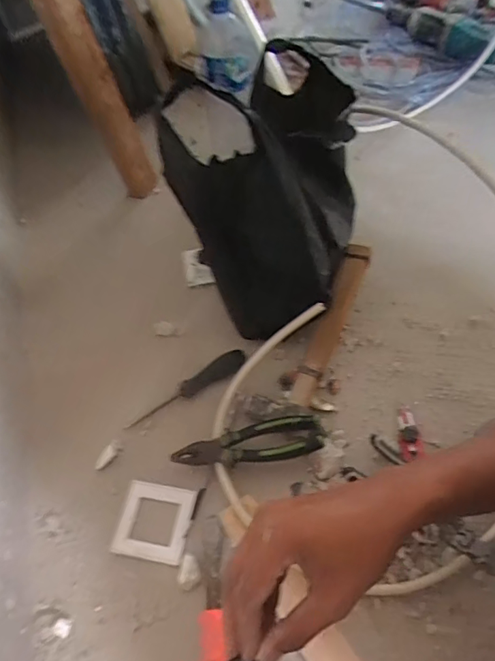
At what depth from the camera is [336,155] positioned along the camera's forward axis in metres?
0.584

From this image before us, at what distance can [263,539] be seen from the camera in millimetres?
288

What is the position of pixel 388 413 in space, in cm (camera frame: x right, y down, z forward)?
(19.5, 11.5, 64.0)

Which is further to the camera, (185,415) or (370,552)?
(185,415)

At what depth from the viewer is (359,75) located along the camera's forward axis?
3.533 feet

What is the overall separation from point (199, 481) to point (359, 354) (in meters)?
0.298

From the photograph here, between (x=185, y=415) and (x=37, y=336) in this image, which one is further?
(x=37, y=336)

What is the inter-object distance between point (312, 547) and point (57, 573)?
400 millimetres

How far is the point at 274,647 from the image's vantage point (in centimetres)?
28.7

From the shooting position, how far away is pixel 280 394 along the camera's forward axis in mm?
664

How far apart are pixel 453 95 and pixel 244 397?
877mm

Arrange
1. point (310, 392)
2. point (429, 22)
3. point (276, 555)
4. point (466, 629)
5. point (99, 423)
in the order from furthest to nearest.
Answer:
point (429, 22) → point (99, 423) → point (310, 392) → point (466, 629) → point (276, 555)

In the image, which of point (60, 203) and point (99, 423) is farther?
point (60, 203)

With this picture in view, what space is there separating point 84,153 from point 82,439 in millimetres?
648

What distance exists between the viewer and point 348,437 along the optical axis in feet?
2.037

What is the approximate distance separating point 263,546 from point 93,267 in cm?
69.6

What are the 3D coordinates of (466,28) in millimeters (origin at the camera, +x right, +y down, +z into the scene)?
(487, -671, 1023)

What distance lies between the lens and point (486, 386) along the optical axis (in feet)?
2.134

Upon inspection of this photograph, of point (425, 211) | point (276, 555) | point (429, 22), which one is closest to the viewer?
point (276, 555)

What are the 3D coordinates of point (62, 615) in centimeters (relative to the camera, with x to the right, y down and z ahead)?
(-20.9, 32.1, 52.0)

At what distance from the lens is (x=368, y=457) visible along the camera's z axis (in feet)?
1.996

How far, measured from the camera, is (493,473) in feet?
1.131
